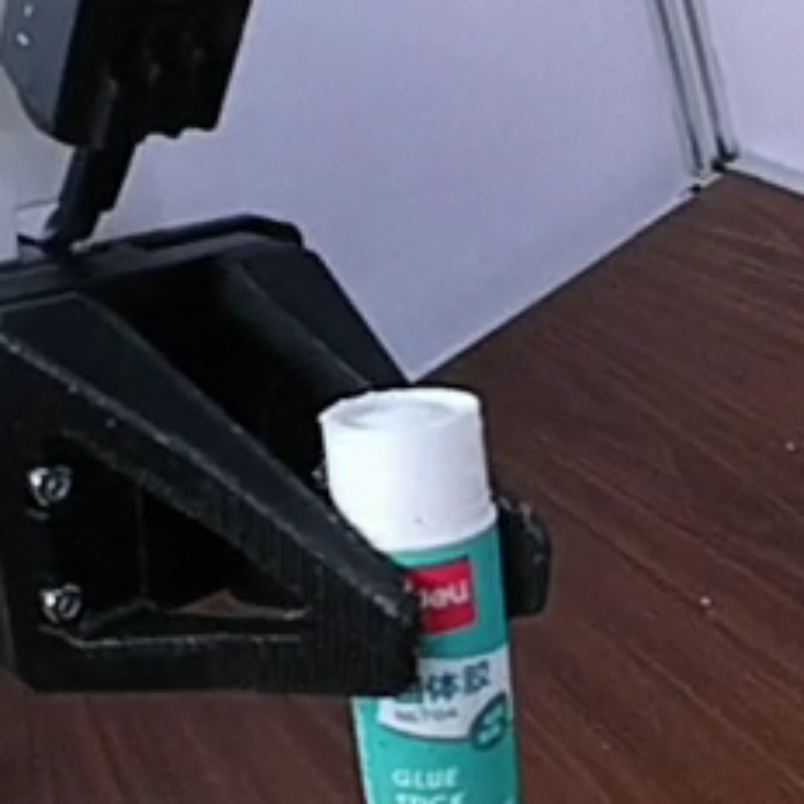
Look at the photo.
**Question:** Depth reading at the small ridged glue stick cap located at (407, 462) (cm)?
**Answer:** Roughly 15.1 cm from the viewpoint.

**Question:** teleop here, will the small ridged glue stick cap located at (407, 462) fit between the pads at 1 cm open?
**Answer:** no

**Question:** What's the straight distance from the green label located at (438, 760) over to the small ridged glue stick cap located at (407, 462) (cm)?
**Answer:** Just about 4.5 cm.

